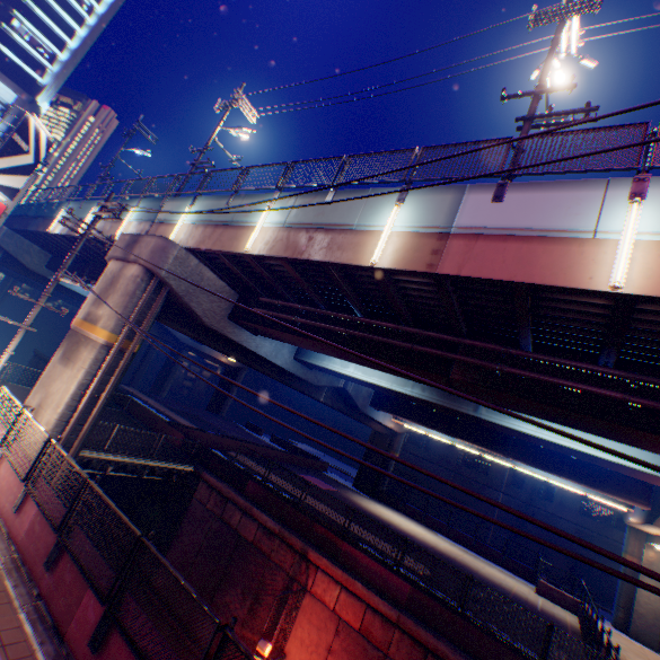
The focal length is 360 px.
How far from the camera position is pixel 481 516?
2.58m

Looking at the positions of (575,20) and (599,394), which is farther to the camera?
(575,20)

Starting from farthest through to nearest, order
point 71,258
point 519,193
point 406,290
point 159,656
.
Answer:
point 71,258 → point 406,290 → point 519,193 → point 159,656

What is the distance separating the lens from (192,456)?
2014 cm

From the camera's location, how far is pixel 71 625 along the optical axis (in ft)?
21.3

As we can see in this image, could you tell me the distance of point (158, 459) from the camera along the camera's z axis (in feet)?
60.9

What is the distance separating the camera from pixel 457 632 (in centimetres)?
1227

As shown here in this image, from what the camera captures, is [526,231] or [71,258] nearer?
[526,231]

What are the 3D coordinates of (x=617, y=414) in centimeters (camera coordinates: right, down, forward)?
(673, 197, 847)

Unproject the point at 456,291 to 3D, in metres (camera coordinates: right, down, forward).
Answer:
(3.27, -1.00, 9.33)

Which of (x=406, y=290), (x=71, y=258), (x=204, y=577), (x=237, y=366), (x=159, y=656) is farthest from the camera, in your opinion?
(x=237, y=366)

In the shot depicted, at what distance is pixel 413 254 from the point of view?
8.91 m

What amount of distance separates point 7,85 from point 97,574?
52.7m

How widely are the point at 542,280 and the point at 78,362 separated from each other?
15.1 meters

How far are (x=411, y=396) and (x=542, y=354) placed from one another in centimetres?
817

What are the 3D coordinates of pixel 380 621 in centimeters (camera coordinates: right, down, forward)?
(186, 1062, 1328)

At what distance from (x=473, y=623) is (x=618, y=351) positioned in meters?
10.2

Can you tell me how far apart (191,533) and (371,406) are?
16745mm

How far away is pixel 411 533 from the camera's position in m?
27.4

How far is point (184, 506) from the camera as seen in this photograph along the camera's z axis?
65.2ft

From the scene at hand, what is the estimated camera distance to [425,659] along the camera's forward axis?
1221cm

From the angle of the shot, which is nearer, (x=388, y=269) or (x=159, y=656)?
(x=159, y=656)

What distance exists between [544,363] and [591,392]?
4.24 feet
